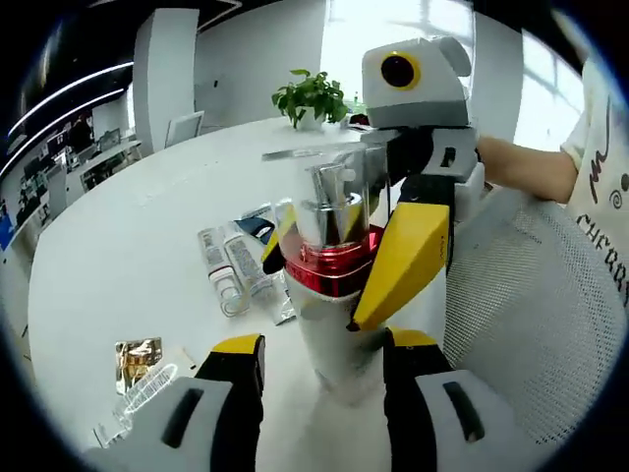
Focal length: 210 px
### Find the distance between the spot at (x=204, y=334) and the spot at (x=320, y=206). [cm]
17.9 centimeters

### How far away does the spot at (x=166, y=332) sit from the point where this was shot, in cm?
15.0 centimeters

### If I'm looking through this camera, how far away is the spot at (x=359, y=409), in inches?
4.7 inches

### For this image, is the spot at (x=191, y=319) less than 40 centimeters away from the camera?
yes

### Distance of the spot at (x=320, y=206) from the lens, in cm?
6.2 centimeters

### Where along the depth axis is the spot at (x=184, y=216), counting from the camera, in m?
0.310 meters

